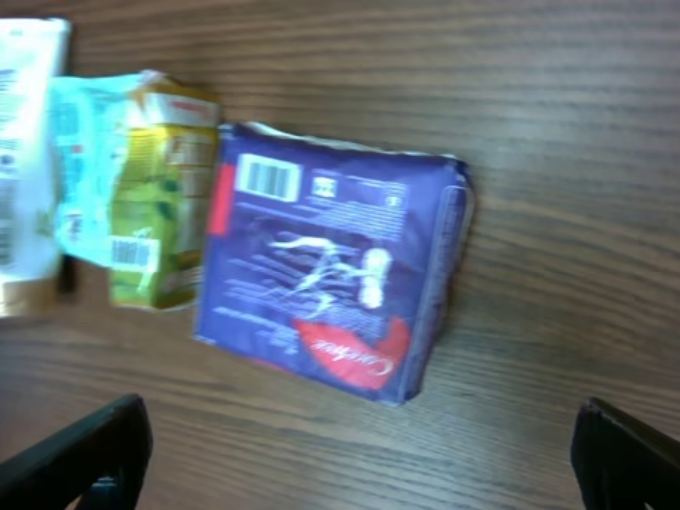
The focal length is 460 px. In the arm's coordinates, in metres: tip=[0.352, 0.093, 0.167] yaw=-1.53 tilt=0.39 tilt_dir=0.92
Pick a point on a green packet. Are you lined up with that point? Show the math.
Green packet: pixel (159, 204)
Spot straight below the gripper: (443, 280)
Error right in the picture ≈ -0.162 m
Error up in the picture ≈ 0.032 m
Picture right, in the arm's axes = (cos(yaw), sin(yaw)) = (cos(-1.53), sin(-1.53)) = (0.041, -0.999)
Picture up, in the arm's axes = (-sin(yaw), cos(yaw)) = (0.999, 0.041)
Move = error right * picture right + error up * picture up = -0.162 * (0.041, -0.999) + 0.032 * (0.999, 0.041) = (0.025, 0.163) m
Target = tip + move = (0.352, 0.093) + (0.025, 0.163) = (0.377, 0.256) m
Distance to move = sqrt(0.025^2 + 0.163^2) = 0.165 m
Lined up (within 0.02 m)? 0.165 >= 0.02, so no
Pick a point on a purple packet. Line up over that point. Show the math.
Purple packet: pixel (339, 217)
Spot straight below the gripper: (443, 280)
Error right in the picture ≈ -0.049 m
Error up in the picture ≈ 0.029 m
Picture right, in the arm's axes = (cos(yaw), sin(yaw)) = (cos(-1.53), sin(-1.53)) = (0.041, -0.999)
Picture up, in the arm's axes = (-sin(yaw), cos(yaw)) = (0.999, 0.041)
Move = error right * picture right + error up * picture up = -0.049 * (0.041, -0.999) + 0.029 * (0.999, 0.041) = (0.027, 0.050) m
Target = tip + move = (0.352, 0.093) + (0.027, 0.050) = (0.379, 0.143) m
Distance to move = sqrt(0.027^2 + 0.050^2) = 0.057 m
Lined up to begin with (within 0.02 m)? 0.057 >= 0.02, so no
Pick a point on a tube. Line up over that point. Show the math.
Tube: pixel (17, 47)
Spot straight below the gripper: (443, 280)
Error right in the picture ≈ -0.306 m
Error up in the picture ≈ 0.136 m
Picture right, in the arm's axes = (cos(yaw), sin(yaw)) = (cos(-1.53), sin(-1.53)) = (0.041, -0.999)
Picture up, in the arm's axes = (-sin(yaw), cos(yaw)) = (0.999, 0.041)
Move = error right * picture right + error up * picture up = -0.306 * (0.041, -0.999) + 0.136 * (0.999, 0.041) = (0.123, 0.311) m
Target = tip + move = (0.352, 0.093) + (0.123, 0.311) = (0.475, 0.404) m
Distance to move = sqrt(0.123^2 + 0.311^2) = 0.334 m
Lined up to begin with (within 0.02 m)? 0.334 >= 0.02, so no
